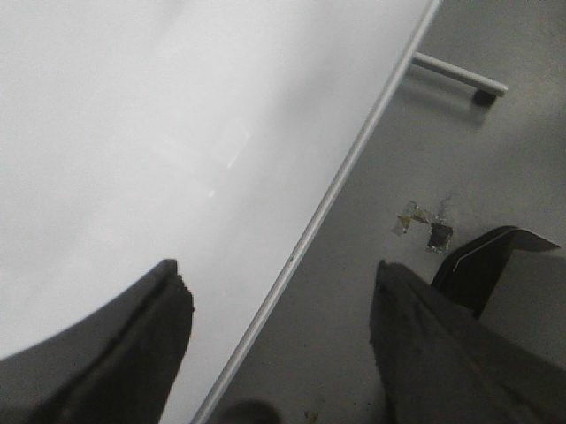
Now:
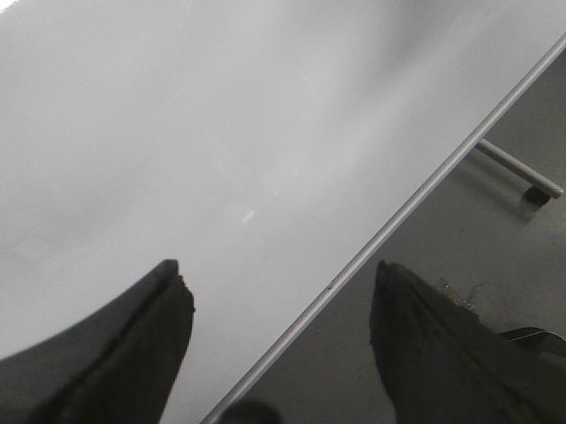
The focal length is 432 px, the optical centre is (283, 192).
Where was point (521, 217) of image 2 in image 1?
[473, 122]
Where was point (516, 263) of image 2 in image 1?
[477, 168]
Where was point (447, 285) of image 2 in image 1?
[417, 206]
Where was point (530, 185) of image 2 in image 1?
[474, 88]
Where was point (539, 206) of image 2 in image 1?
[488, 107]
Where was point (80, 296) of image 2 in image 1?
hidden
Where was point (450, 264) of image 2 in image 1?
[416, 186]
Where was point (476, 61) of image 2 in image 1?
out of view
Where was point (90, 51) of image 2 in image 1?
out of view
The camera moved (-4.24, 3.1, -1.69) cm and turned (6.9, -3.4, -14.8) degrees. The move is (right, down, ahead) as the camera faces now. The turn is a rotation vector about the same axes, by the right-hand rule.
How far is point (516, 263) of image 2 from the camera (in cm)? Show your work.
Same point in image 1: (477, 168)
Lens distortion: small
Without the rotation = (477, 168) rotated by (-6.9, 3.4, 14.8) degrees = (503, 275)
Parallax in x = 503 - 516 = -13 px
Pixels from centre = 503 - 283 = 220 px
Depth = (focal length × move right - pixels from centre × move ahead) / parallax = (432 × (-4.24) - 220 × (-1.69)) / (-13) = (-1831.68 - (-371.8)) / (-13) = -1459.88 / (-13) = 112.3 cm
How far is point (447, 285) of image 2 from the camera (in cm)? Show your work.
Same point in image 1: (417, 206)
Lens distortion: small
Without the rotation = (417, 206) rotated by (-6.9, 3.4, 14.8) degrees = (433, 297)
Parallax in x = 433 - 447 = -14 px
Pixels from centre = 433 - 283 = 150 px
Depth = (focal length × move right - pixels from centre × move ahead) / parallax = (432 × (-4.24) - 150 × (-1.69)) / (-14) = (-1831.68 - (-253.5)) / (-14) = -1578.18 / (-14) = 112.7 cm
